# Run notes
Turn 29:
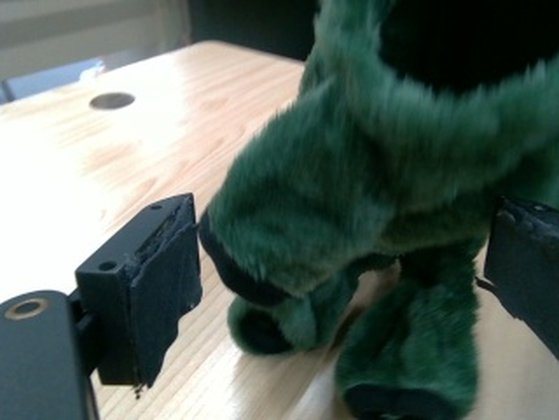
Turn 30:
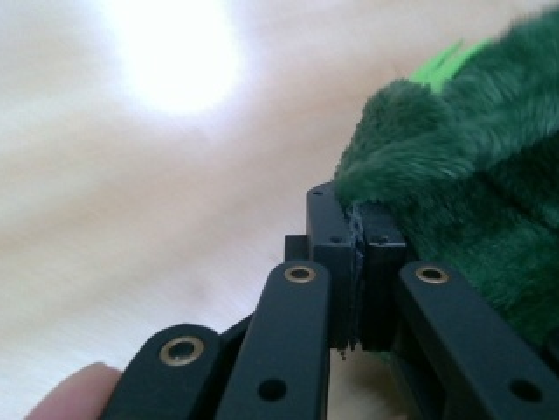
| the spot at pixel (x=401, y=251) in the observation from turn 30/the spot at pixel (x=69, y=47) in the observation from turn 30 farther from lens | The spot at pixel (x=69, y=47) in the observation from turn 30 |
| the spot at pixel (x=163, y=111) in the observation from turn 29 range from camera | 42.7 centimetres |
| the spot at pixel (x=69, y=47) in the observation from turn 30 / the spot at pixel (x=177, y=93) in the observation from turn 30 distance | 6.0 centimetres |
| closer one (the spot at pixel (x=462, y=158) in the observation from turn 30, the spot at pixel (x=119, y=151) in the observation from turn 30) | The spot at pixel (x=462, y=158) in the observation from turn 30 |
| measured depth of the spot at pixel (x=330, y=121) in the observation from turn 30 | 17.3 centimetres |
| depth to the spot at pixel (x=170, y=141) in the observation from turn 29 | 37.4 centimetres |
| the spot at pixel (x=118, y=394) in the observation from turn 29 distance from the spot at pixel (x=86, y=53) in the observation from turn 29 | 126.6 centimetres |
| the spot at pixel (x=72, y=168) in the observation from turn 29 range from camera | 33.1 centimetres |
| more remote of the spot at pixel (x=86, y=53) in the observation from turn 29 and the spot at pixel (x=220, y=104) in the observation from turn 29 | The spot at pixel (x=86, y=53) in the observation from turn 29 |
